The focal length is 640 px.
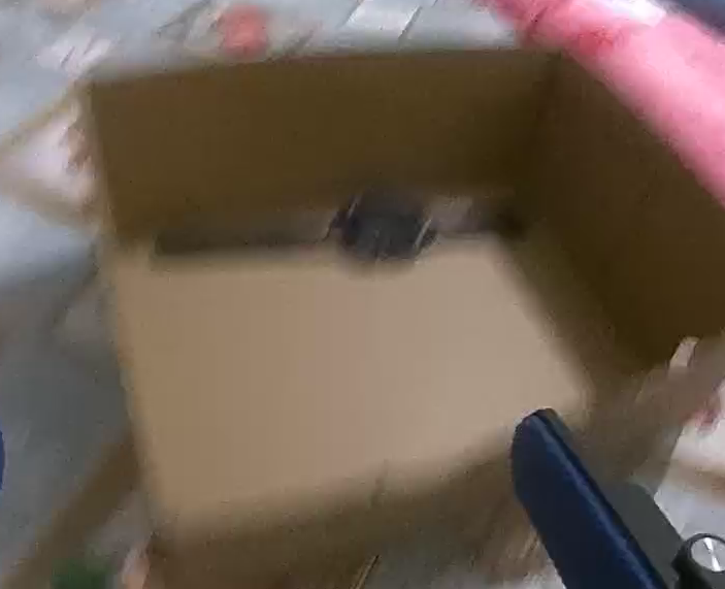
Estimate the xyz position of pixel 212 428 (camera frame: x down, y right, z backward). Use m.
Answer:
(0.064, -0.069, -0.287)

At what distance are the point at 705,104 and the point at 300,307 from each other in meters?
0.450

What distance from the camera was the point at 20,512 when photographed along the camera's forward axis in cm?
23.7

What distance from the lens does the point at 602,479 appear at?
9.2cm

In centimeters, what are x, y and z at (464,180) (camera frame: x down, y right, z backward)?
(-7.8, 7.2, -43.3)

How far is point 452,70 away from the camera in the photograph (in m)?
0.361

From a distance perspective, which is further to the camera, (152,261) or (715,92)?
(715,92)

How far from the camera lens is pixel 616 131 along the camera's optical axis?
0.348 metres

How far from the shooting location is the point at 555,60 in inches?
14.89

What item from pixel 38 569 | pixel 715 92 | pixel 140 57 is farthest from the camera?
pixel 715 92

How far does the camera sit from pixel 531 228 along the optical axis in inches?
16.44

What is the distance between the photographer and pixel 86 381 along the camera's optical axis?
0.940 feet

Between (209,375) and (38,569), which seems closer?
(38,569)

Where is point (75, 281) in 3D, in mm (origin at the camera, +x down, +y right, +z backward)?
(-6, -156, -321)

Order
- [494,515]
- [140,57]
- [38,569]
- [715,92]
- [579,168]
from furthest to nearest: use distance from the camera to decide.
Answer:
[715,92] → [140,57] → [579,168] → [494,515] → [38,569]

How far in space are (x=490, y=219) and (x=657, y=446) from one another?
18.2 centimetres

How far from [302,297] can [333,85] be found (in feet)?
0.392

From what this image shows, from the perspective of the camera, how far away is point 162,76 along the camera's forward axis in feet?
0.964

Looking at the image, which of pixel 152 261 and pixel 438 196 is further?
pixel 438 196

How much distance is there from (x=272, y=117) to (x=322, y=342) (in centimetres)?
12.7

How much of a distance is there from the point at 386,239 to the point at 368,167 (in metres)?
0.053

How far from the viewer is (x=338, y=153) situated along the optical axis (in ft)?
1.236

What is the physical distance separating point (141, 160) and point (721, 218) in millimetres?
312
